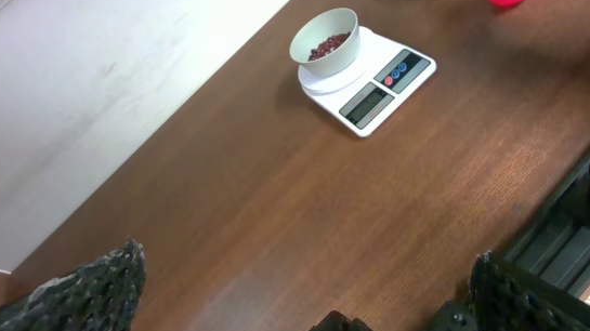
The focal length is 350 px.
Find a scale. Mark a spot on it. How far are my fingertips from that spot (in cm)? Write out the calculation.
Where the fingertips would meet: at (310, 268), depth ≈ 9.5 cm
Scale: at (362, 94), depth ≈ 52.5 cm
Ahead = object depth − fingertip depth = 52.5 − 9.5 = 43.0 cm
Right of the fingertips ≈ 7.3 cm
Down from the fingertips ≈ -10.8 cm
Straight-line distance = √(ahead² + right² + down²) = √(43.0² + 7.3² + (-10.8)²) = 44.9 cm
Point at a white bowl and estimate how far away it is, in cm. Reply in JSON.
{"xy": [336, 23], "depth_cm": 58.9}
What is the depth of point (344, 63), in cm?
53.6
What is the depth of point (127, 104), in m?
0.795
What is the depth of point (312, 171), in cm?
51.7
